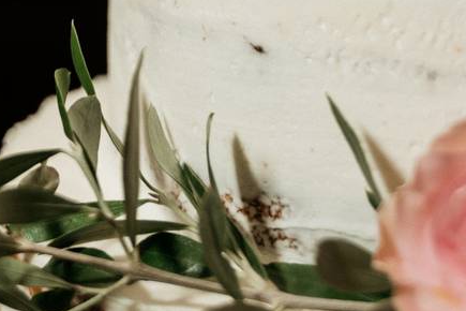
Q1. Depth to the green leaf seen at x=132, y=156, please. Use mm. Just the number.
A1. 389

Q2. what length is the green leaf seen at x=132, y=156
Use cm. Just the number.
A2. 4.4

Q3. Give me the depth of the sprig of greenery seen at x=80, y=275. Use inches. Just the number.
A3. 16.8

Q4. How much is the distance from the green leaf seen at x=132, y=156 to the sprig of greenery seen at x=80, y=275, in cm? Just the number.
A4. 4.8

